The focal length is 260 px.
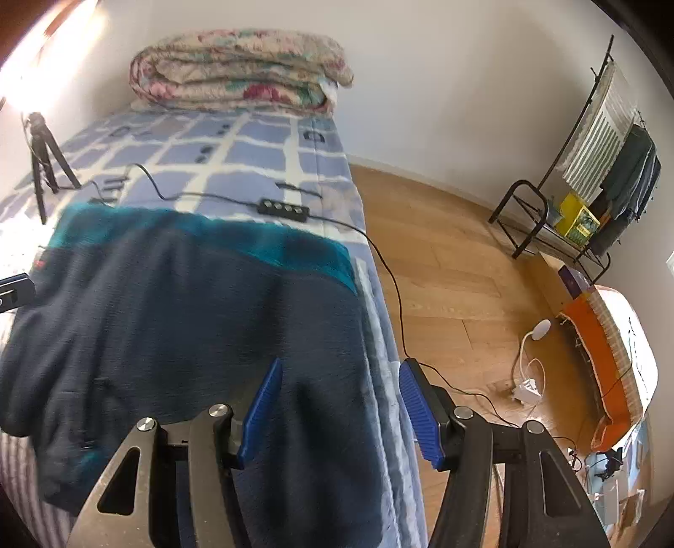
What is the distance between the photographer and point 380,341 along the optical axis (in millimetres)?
267

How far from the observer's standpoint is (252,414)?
0.240ft

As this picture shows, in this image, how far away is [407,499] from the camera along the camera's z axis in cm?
15.6

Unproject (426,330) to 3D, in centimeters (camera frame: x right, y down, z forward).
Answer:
(25.1, 10.8, 71.0)

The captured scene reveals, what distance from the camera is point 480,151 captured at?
1.185 metres

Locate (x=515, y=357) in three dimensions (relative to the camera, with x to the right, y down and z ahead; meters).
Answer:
(0.610, 0.224, 0.732)

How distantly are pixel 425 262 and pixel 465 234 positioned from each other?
0.414m

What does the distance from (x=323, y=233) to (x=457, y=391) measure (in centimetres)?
54.5

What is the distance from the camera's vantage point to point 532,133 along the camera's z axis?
3.371ft

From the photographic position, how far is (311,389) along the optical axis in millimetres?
122

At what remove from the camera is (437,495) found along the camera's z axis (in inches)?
17.09

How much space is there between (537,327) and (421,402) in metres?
1.010

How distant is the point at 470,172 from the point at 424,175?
30.2 cm

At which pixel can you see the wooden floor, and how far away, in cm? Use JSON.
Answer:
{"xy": [442, 273], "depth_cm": 88.4}

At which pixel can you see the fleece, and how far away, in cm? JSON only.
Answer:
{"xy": [189, 303], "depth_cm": 13.2}

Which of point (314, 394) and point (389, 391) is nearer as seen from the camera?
point (314, 394)

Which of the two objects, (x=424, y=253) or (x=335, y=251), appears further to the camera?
(x=424, y=253)

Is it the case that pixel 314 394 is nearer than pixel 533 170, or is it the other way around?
pixel 314 394

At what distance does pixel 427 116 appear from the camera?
1058 millimetres

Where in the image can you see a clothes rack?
(580, 122)
